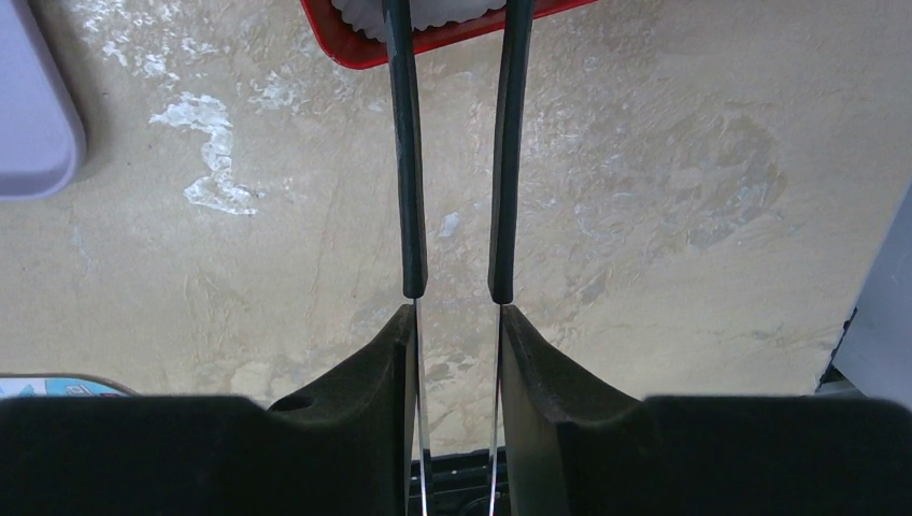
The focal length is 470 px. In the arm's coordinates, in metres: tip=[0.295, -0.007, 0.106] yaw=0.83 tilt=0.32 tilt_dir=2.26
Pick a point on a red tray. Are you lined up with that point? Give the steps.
Red tray: pixel (359, 53)
Going straight down, the gripper lands at: (452, 187)
Gap right in the picture ~ -0.029 m
Gap up in the picture ~ 0.070 m
Picture right, in the arm's axes = (cos(yaw), sin(yaw)) = (cos(0.83), sin(0.83)) = (0.675, 0.738)
Picture up, in the arm's axes = (-sin(yaw), cos(yaw)) = (-0.738, 0.675)
Move = gap right * picture right + gap up * picture up = -0.029 * (0.675, 0.738) + 0.070 * (-0.738, 0.675) = (-0.071, 0.026) m
New position = tip + move = (0.295, -0.007) + (-0.071, 0.026) = (0.224, 0.019) m
Distance to move = sqrt((-0.071)**2 + 0.026**2) = 0.076 m
Lined up (within 0.02 m)? 0.076 >= 0.02, so no
